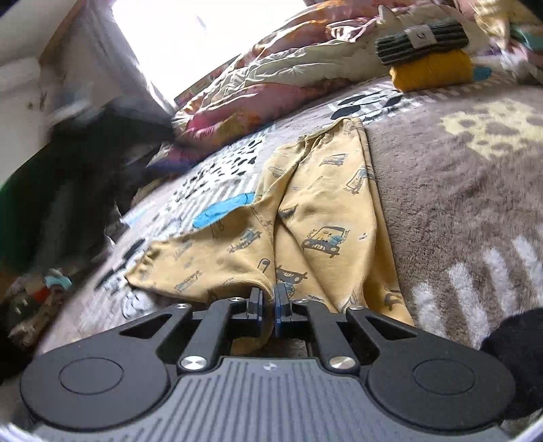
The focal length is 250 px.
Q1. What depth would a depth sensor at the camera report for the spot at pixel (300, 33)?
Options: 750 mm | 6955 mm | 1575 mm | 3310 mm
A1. 750 mm

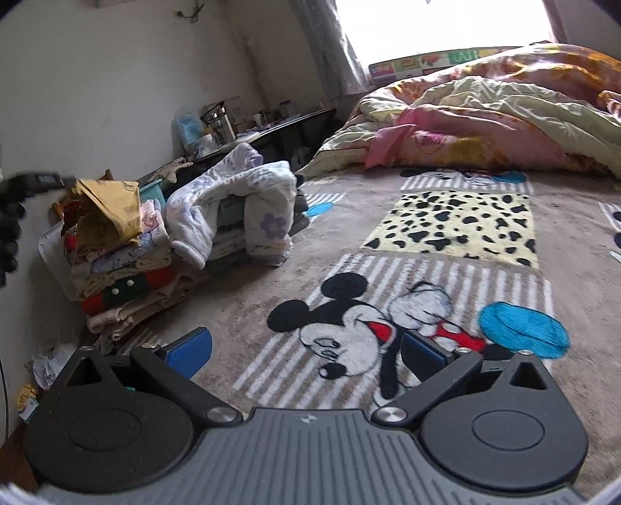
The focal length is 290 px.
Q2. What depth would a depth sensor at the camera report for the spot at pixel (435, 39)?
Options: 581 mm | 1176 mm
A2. 1176 mm

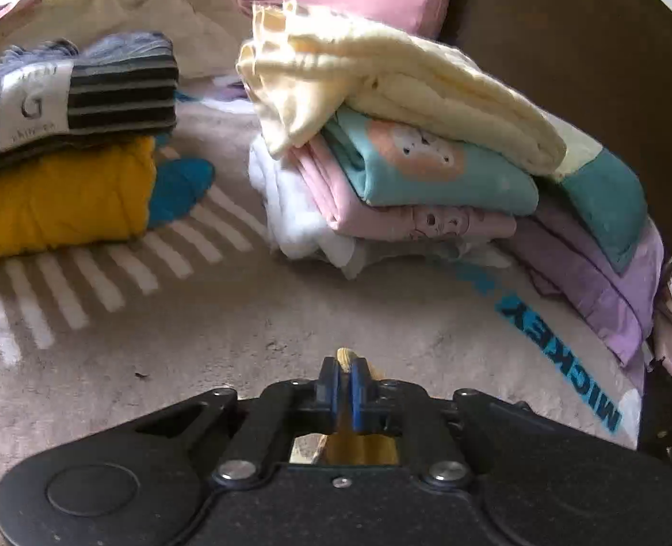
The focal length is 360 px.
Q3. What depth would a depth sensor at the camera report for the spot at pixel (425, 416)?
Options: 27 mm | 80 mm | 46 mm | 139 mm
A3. 80 mm

